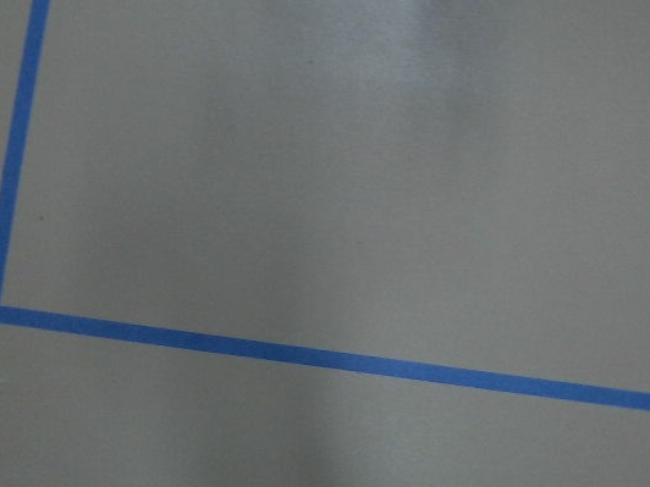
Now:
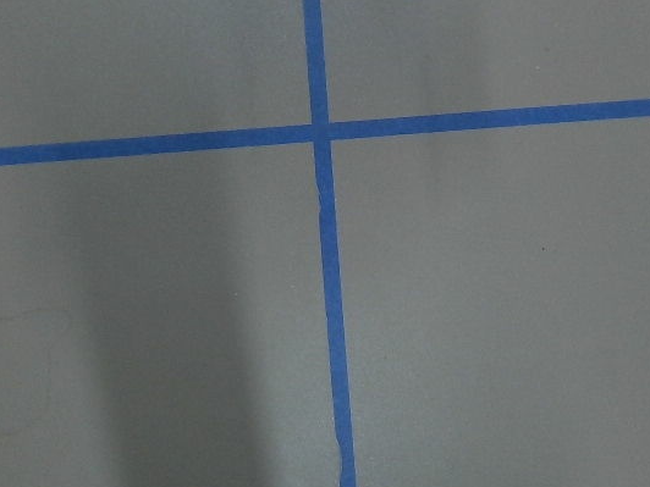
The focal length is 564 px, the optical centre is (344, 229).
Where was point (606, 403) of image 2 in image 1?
out of view
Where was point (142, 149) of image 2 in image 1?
[497, 383]
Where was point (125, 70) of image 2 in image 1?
[500, 305]
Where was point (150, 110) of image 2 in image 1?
[515, 348]
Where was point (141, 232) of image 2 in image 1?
[476, 464]
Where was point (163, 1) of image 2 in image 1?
[551, 248]
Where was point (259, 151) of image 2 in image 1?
[610, 409]
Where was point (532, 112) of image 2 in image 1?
out of view
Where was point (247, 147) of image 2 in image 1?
[599, 402]
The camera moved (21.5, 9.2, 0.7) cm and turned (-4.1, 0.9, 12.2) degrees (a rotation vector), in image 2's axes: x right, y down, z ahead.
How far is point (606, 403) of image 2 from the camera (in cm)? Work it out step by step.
Match in image 1: out of view, so can't triangulate
Depth by eye ≈ 34.7 cm
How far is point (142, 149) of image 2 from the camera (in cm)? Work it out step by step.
Match in image 1: (497, 383)
Lens distortion: small
Without the rotation = (497, 383) rotated by (4.1, -0.9, -12.2) degrees = (510, 306)
Disparity in x = 510 - 142 = 368 px
Pixels from centre = 510 - 344 = 166 px
Depth = (focal length · move right - pixels from centre · move ahead) / disparity = (564 · 21.5 - 166 · 0.7) / 368 = (12126 - 116.2) / 368 = 12009.8 / 368 = 32.6 cm
